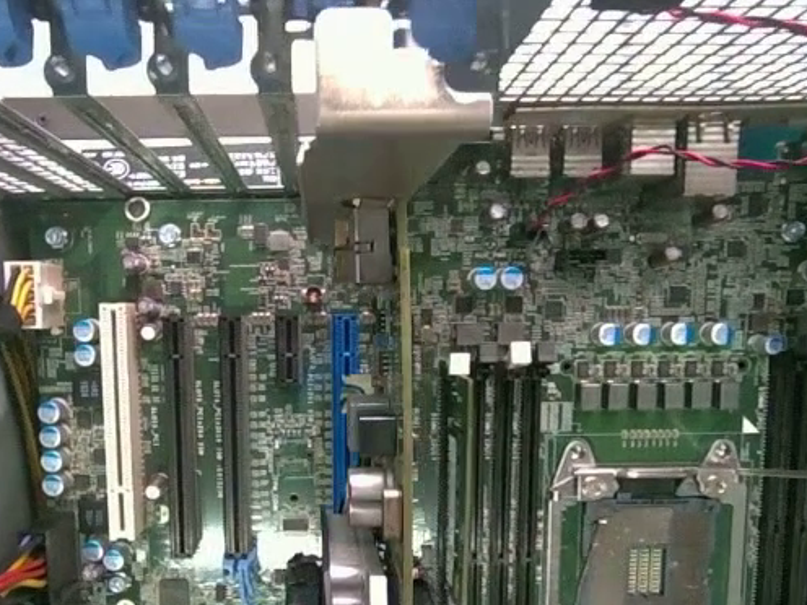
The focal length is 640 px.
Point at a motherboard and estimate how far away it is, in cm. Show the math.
Pixel: (597, 332)
Opposite edges: (41, 386), (766, 407)
Apparent size = √((766 - 41)² + (407 - 386)²) = 725 px
Physical size ≈ 27.3 cm
Distance = focal length · physical size / apparent size = 640 · 27.3 / 725 = 24.1 cm
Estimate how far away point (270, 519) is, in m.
0.244
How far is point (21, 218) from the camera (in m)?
0.232
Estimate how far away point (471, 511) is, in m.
0.242
